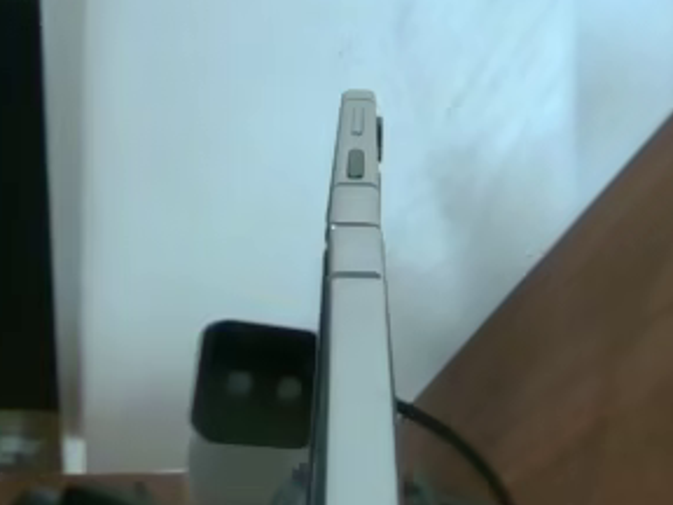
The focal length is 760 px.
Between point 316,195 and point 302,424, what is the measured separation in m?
0.282

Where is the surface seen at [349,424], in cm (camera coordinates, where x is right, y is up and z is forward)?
(0.1, -1.9, 8.3)

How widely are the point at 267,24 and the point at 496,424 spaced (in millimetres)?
428

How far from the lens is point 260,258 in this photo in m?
0.606

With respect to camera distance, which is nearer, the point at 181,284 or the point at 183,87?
the point at 183,87

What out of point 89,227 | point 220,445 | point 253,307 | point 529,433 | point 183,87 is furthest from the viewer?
point 253,307

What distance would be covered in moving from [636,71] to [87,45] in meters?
0.322

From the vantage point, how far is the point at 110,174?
50.7 centimetres

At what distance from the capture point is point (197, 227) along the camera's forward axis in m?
0.566

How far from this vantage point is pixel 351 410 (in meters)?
0.085

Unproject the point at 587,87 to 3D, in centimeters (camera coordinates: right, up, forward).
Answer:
(15.7, 10.3, 46.3)

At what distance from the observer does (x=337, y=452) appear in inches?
3.13

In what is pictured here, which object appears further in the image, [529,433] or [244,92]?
[529,433]

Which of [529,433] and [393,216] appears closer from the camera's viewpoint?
[393,216]

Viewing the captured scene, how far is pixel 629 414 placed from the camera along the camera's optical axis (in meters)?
0.503

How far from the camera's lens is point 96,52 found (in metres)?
0.419

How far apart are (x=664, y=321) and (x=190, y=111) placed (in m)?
0.327

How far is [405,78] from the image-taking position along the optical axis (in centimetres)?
44.9

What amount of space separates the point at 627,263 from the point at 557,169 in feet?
0.267

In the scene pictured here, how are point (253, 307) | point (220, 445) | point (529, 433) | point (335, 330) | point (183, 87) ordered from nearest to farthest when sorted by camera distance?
point (335, 330)
point (220, 445)
point (183, 87)
point (529, 433)
point (253, 307)

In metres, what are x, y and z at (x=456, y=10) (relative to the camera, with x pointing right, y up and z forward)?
(0.066, 0.132, 0.408)

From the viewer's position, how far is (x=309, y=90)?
45.2 centimetres

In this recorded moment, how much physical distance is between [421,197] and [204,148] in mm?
161
